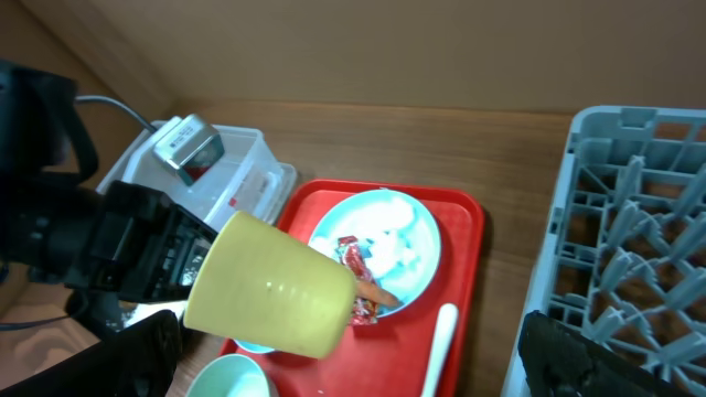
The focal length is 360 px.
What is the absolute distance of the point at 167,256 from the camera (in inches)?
9.29

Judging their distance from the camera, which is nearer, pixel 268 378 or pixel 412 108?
pixel 268 378

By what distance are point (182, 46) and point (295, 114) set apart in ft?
0.932

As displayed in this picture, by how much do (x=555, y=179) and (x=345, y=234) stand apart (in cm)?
28.8

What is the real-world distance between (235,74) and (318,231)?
43.9 centimetres

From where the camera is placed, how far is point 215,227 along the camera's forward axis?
0.513 metres

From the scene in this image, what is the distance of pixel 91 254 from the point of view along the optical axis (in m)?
0.209

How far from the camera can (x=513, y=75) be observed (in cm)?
49.2

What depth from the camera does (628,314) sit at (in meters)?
0.339

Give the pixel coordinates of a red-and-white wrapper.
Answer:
(353, 261)

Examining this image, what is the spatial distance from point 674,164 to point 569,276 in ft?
0.544

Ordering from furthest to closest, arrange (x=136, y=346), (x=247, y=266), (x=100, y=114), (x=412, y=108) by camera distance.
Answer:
(x=100, y=114) → (x=412, y=108) → (x=247, y=266) → (x=136, y=346)

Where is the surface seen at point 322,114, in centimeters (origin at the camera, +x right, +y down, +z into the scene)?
(-5.2, -16.3, 70.0)

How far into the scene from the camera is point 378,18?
502 mm

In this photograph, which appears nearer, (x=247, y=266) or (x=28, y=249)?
(x=247, y=266)

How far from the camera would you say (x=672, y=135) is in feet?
1.217

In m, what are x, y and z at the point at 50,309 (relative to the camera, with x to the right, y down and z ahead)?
(-0.569, 0.212, 0.673)

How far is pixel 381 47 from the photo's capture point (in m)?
0.544
